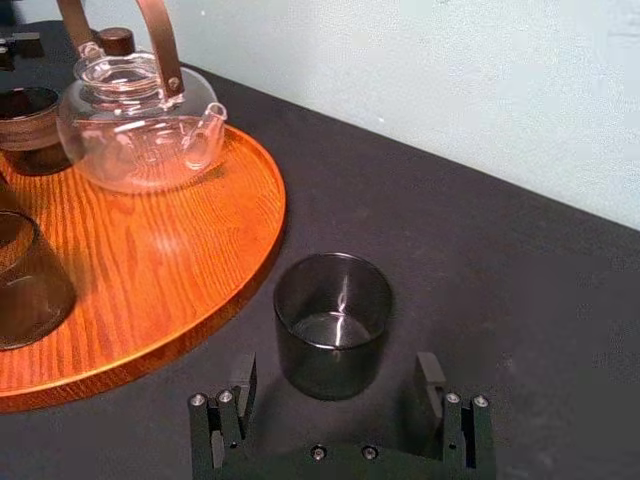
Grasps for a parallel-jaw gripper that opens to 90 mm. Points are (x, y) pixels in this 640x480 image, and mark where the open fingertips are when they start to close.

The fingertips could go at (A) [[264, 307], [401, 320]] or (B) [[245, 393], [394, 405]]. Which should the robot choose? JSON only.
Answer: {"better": "A", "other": "slips"}

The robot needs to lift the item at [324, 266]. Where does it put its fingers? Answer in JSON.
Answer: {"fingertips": [[258, 318], [404, 333]]}

